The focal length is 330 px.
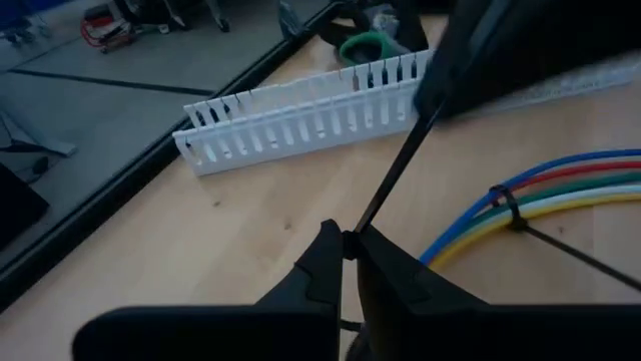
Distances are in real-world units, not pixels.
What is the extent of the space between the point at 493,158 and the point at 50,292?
344 millimetres

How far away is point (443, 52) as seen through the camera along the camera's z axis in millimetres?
94

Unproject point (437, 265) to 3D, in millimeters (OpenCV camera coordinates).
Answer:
(69, 49, 194)

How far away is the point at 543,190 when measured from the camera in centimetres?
21.9

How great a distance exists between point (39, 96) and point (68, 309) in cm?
341.8

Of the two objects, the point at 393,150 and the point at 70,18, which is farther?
the point at 70,18

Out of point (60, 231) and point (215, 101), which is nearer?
point (60, 231)

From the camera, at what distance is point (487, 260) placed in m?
0.19

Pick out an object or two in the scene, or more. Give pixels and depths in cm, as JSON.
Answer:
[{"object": "black ziptie", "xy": [517, 223], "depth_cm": 20.3}]

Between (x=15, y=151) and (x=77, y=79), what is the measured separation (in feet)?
3.46

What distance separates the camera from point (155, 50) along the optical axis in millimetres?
2959

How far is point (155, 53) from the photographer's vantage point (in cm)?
291.3

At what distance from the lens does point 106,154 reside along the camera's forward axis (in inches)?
72.09

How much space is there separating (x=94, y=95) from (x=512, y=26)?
3.08m

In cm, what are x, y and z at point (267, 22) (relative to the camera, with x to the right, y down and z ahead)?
(-49.0, -143.6, 288.9)

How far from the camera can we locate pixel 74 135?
81.97 inches

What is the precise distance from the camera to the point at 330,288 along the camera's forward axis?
0.210ft

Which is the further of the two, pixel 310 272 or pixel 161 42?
pixel 161 42
